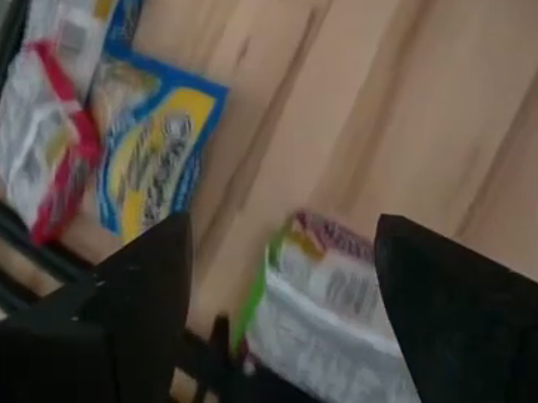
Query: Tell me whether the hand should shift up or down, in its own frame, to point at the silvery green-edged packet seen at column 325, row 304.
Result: down
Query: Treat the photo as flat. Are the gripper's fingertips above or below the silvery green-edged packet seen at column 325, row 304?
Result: above
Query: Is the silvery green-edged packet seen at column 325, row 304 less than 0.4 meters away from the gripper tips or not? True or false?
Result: true
